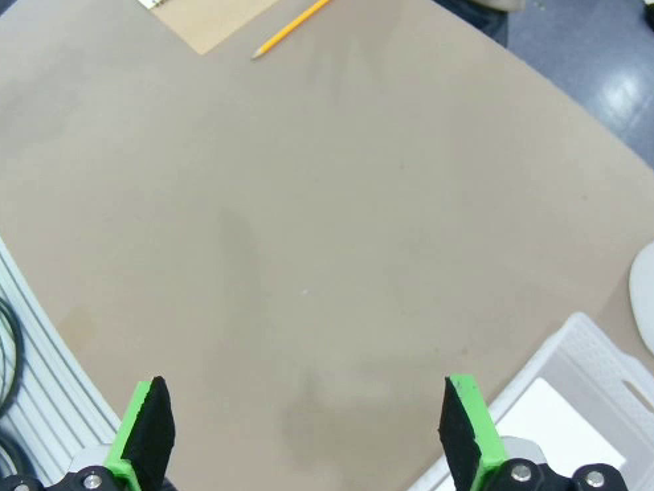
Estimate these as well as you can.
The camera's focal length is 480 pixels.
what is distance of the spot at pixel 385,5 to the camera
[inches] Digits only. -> 21.6
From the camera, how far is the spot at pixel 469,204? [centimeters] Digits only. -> 46.6
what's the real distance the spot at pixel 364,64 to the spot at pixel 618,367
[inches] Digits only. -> 16.2
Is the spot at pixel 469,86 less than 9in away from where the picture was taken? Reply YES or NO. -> NO
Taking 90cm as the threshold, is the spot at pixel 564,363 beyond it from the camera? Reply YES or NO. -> NO
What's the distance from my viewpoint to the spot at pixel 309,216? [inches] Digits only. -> 18.9
